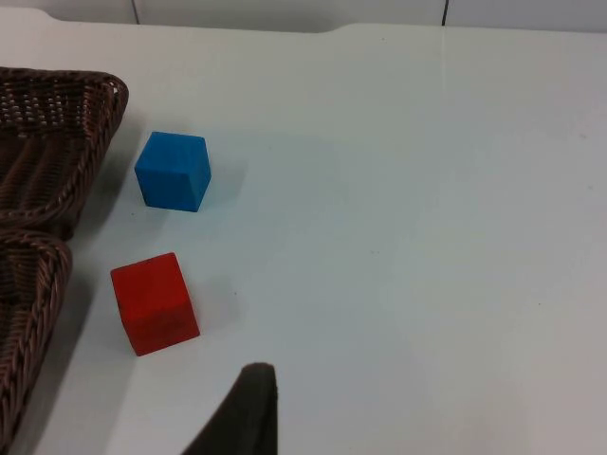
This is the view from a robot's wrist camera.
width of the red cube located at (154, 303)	1.8 inches.
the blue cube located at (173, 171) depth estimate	19.3 inches.
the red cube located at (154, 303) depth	15.8 inches.
